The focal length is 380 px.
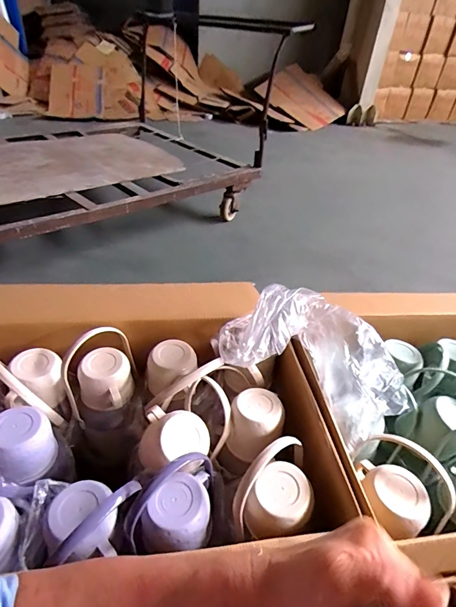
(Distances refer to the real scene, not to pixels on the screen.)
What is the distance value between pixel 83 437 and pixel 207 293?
438mm

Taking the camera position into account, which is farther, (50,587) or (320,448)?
(320,448)

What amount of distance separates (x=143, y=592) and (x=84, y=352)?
0.540m

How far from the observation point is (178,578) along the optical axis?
248 mm

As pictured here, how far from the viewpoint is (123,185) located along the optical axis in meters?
1.851

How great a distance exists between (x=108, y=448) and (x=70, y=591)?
20.55 inches

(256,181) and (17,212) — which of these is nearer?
(17,212)

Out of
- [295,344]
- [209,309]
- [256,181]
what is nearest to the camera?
[295,344]

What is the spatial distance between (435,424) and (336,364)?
0.204m

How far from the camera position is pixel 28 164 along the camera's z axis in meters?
1.928

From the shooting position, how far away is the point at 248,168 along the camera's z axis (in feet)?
6.731

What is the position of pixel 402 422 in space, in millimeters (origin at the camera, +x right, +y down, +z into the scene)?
(342, 233, 736)

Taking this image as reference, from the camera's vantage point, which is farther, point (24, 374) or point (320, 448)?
point (24, 374)

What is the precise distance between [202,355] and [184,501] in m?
0.342

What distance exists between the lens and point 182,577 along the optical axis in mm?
248

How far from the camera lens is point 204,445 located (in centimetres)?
59.4

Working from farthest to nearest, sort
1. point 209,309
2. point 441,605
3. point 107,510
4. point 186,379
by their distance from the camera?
point 209,309 → point 186,379 → point 107,510 → point 441,605

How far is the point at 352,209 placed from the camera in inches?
86.87

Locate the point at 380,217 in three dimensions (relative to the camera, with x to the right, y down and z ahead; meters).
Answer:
(0.935, -0.525, 2.294)

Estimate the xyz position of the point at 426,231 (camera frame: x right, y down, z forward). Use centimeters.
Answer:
(122.5, -44.4, 231.7)

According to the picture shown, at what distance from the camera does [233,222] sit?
2.103 metres

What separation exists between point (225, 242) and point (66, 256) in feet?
2.684

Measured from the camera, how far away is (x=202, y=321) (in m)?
0.792
